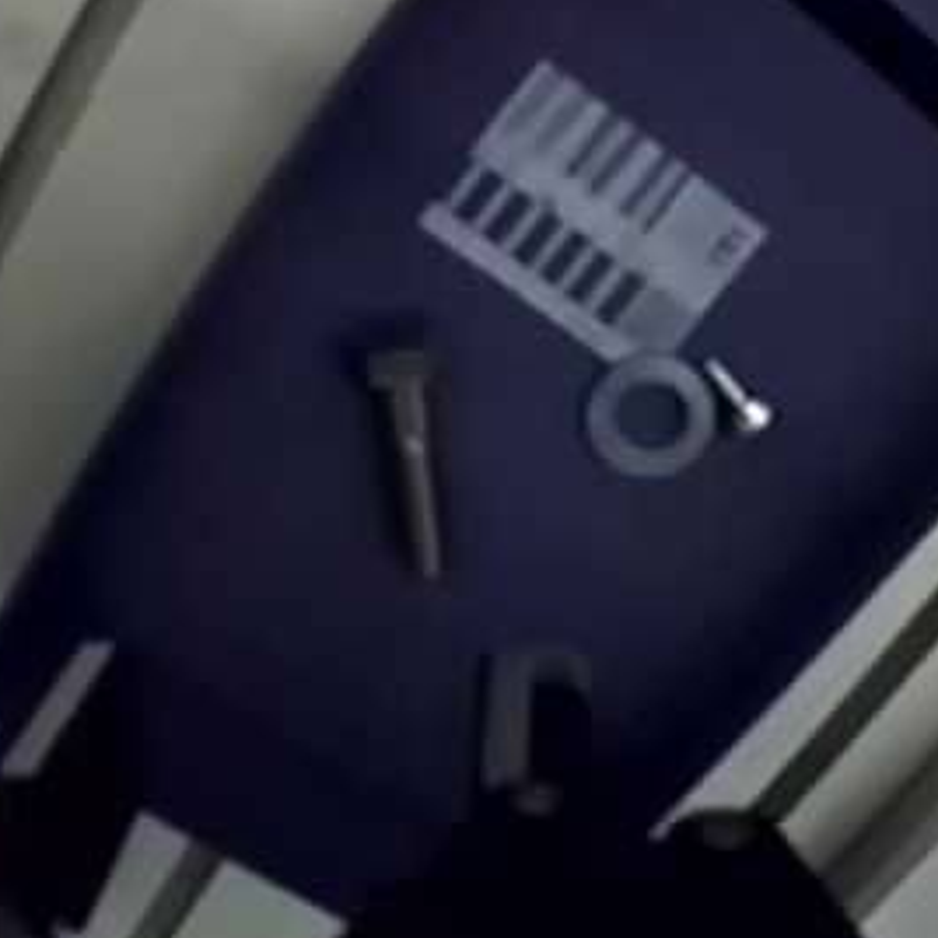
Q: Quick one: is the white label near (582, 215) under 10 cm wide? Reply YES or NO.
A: YES
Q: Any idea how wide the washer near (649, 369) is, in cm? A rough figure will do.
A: about 2 cm
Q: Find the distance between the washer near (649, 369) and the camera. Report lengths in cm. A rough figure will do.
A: about 24 cm
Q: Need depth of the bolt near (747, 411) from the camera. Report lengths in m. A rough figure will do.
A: about 0.24 m
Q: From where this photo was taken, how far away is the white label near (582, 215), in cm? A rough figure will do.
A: about 23 cm
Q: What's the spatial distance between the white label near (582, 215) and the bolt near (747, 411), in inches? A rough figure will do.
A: about 2 in
